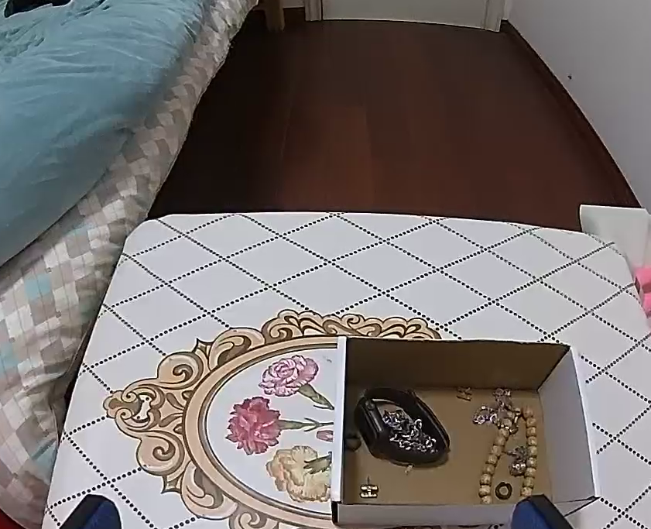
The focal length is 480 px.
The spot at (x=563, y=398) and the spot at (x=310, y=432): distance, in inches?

~7.7 in

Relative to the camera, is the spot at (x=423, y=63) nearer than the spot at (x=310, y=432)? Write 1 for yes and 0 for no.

0

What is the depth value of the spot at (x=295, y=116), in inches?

~56.3 in

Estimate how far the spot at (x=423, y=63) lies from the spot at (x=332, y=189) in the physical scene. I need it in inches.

~34.3 in

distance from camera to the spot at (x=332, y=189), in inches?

~47.0 in

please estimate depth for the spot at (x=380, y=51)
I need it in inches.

~70.1 in

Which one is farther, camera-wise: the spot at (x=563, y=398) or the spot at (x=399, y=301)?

the spot at (x=399, y=301)

